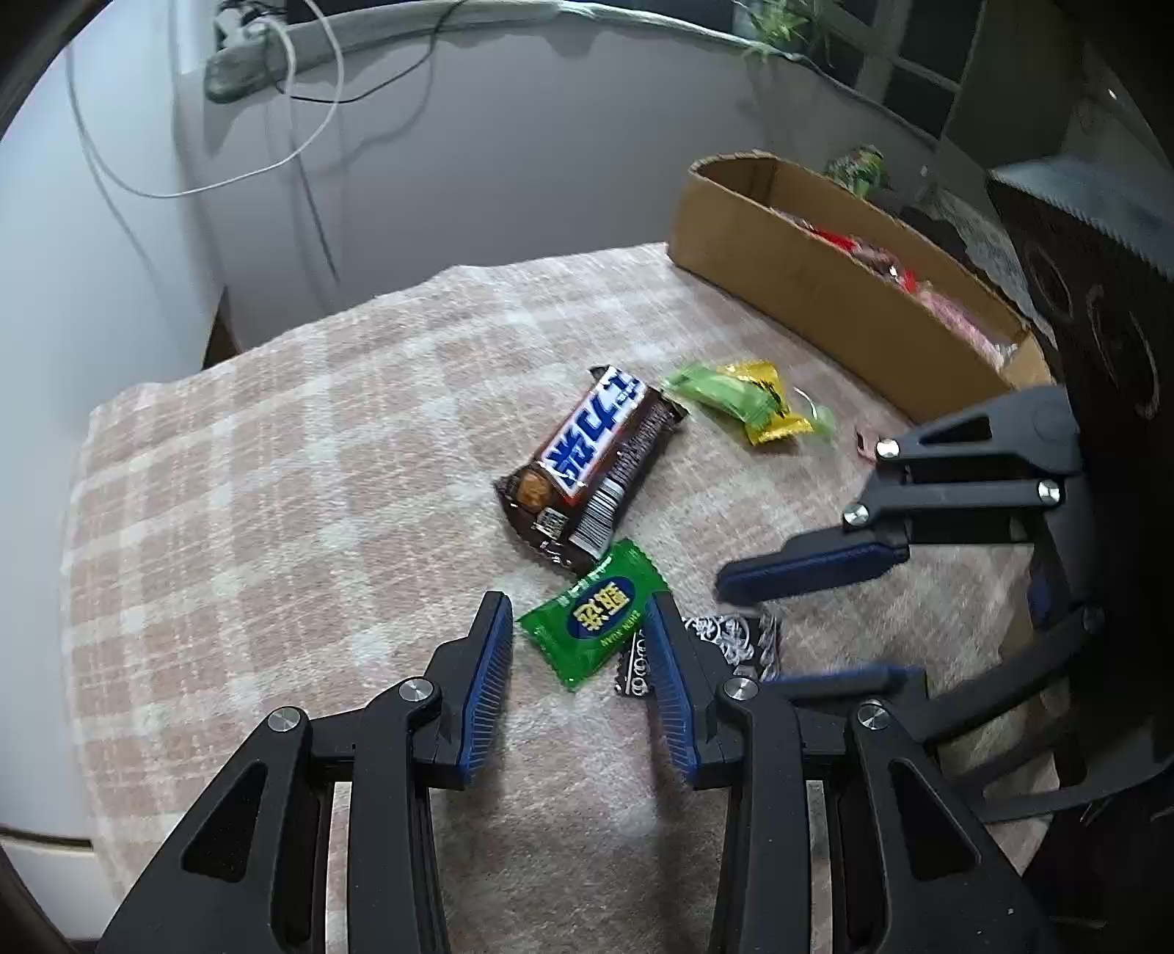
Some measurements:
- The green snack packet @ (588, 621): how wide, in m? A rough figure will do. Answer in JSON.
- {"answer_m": 0.02}
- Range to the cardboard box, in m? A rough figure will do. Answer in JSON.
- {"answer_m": 0.20}
